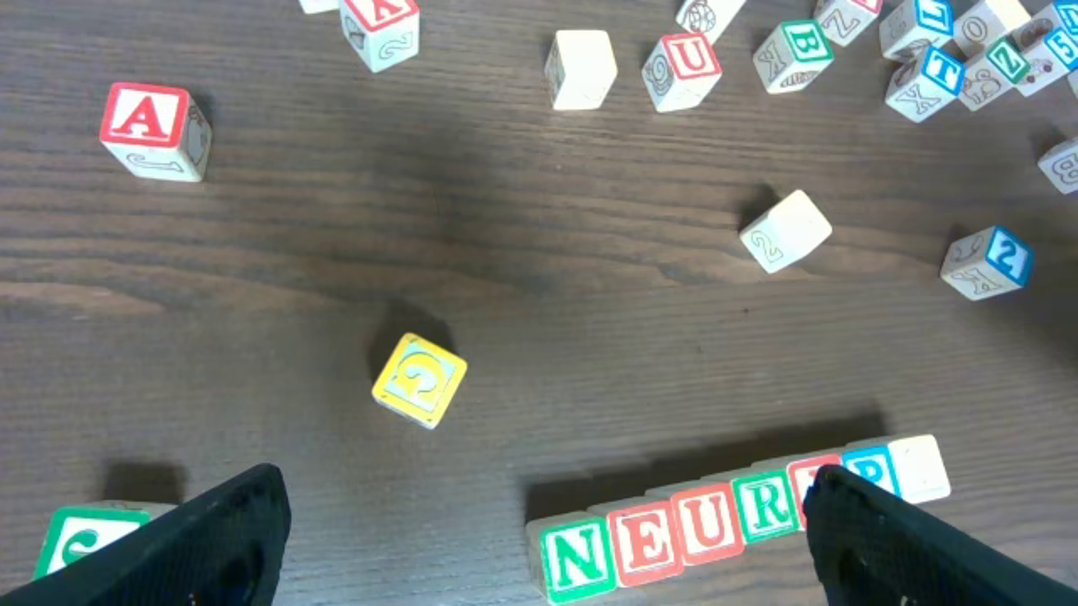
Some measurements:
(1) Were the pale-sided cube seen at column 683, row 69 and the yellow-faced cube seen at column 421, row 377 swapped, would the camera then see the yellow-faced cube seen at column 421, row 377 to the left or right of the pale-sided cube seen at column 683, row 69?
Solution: right
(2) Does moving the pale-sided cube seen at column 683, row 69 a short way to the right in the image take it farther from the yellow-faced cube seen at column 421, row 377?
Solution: yes
